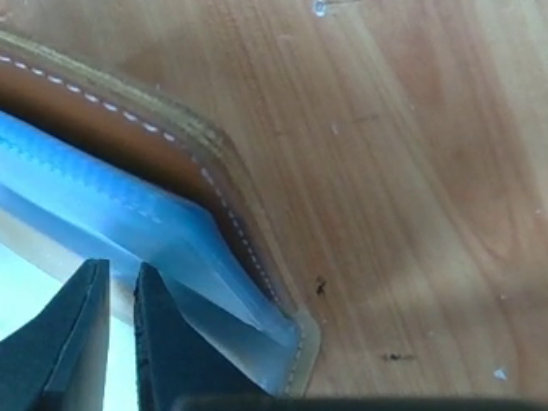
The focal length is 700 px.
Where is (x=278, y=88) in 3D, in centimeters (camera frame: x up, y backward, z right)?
(2.2, -13.2, 0.0)

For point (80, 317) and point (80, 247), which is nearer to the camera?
point (80, 317)

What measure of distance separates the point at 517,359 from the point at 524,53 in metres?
0.050

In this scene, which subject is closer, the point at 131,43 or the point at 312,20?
the point at 312,20

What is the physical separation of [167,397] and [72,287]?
49 mm

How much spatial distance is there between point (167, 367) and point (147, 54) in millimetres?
79

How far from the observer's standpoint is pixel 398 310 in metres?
0.132

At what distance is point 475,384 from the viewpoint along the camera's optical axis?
0.129 meters

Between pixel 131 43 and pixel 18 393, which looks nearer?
pixel 18 393

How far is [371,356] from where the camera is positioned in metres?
0.138

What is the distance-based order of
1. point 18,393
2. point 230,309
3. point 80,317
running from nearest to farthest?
point 18,393, point 80,317, point 230,309

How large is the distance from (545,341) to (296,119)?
0.055m

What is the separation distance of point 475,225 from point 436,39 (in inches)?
1.21

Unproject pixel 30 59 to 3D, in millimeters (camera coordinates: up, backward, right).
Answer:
(21, -97, -36)

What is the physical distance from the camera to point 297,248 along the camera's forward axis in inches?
5.48

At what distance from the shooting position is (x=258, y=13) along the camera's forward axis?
0.426 ft

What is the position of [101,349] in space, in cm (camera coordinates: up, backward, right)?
(-2.7, -13.0, -3.3)

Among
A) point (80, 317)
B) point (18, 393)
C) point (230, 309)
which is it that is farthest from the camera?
point (230, 309)

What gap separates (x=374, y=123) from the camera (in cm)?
12.5

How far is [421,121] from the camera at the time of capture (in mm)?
121

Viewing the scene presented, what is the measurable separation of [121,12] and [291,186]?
0.052 m

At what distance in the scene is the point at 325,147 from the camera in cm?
13.1

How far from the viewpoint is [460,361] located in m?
0.129
